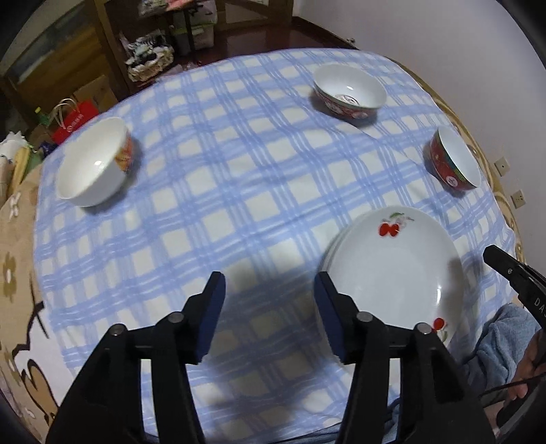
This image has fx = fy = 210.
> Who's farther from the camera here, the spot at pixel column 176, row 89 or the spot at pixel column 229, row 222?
the spot at pixel column 176, row 89
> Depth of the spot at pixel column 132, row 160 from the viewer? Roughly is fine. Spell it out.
twenty-four centimetres
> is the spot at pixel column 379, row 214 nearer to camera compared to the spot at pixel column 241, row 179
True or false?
true
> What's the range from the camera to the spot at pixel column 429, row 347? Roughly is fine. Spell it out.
five centimetres
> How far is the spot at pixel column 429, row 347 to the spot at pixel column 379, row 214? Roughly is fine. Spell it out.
sixteen centimetres
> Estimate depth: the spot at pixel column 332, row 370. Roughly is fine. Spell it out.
seventeen centimetres
